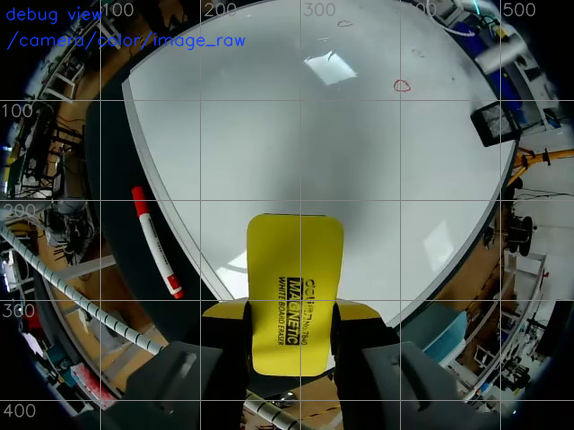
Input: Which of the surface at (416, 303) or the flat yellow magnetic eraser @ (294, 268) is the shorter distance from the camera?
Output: The flat yellow magnetic eraser @ (294, 268)
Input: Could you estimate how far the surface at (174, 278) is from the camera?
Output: 18.1 cm
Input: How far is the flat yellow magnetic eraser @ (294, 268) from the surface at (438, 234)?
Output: 22.7 cm
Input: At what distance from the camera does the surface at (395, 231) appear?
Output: 19.4 cm
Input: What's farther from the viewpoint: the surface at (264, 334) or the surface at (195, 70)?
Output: The surface at (195, 70)
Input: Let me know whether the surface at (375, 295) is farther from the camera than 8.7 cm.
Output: Yep
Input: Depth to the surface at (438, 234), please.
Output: 19.9 cm
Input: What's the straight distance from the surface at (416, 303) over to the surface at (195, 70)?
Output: 44.5 cm
